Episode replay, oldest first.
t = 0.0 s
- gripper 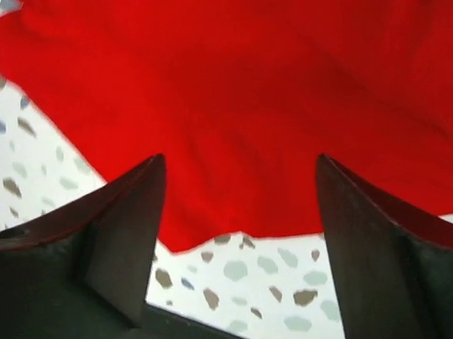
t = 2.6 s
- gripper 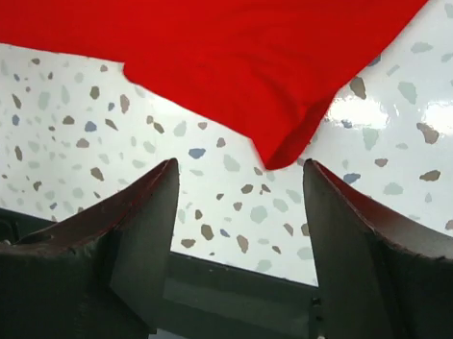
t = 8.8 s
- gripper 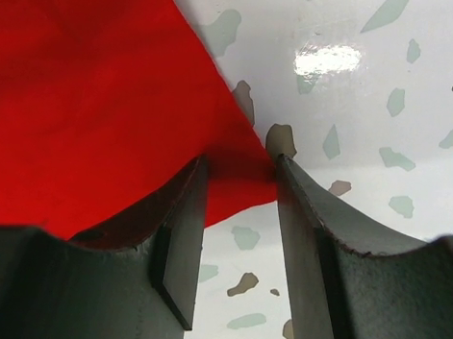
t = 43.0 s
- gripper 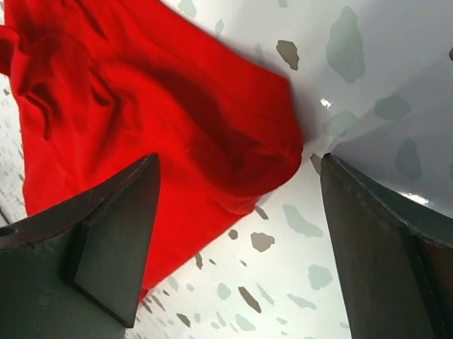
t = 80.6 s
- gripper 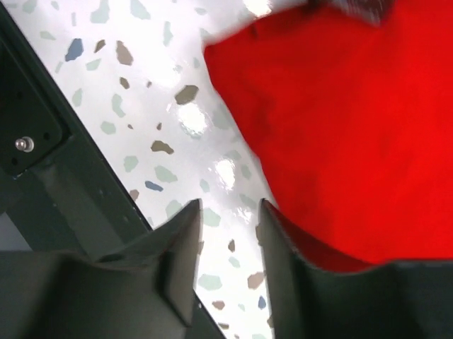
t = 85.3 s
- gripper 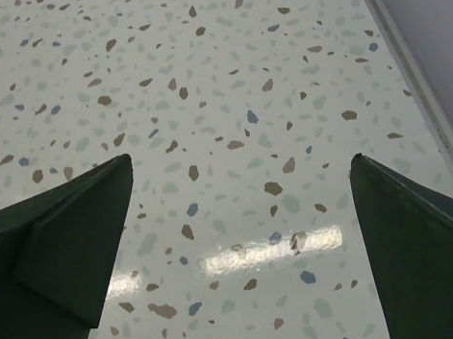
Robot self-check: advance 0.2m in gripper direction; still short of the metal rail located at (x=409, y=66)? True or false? True
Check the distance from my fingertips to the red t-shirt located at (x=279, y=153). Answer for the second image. The straight-line distance between the gripper tips and the red t-shirt located at (x=279, y=153) is 0.189m.
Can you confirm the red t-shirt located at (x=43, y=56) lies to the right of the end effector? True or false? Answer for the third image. False
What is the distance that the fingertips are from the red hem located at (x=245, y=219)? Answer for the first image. The straight-line distance between the gripper tips and the red hem located at (x=245, y=219) is 0.096m.
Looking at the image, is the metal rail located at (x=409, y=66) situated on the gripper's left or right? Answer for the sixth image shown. The side of the gripper that the metal rail located at (x=409, y=66) is on is the right.
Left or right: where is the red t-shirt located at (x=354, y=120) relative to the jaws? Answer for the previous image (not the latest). The side of the gripper that the red t-shirt located at (x=354, y=120) is on is the right.
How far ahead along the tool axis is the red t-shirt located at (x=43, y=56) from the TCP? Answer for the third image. Measured along the approach axis, the fingertips are short of the red t-shirt located at (x=43, y=56) by 0.012m.
